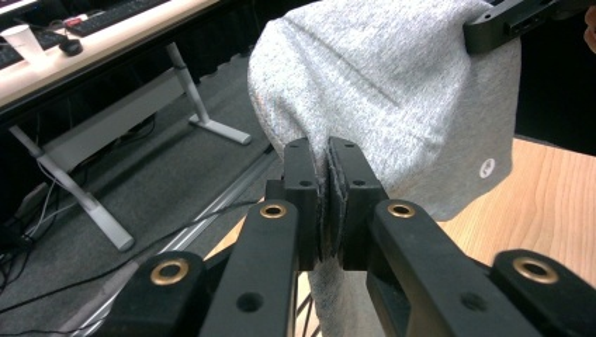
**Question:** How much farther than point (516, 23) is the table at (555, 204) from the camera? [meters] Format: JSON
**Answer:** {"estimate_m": 0.25}

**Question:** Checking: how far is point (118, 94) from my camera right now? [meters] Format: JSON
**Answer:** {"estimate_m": 1.70}

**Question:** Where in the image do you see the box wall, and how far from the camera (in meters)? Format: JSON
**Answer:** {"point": null, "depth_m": null}

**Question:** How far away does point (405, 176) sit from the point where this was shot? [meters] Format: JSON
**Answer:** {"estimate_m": 0.16}

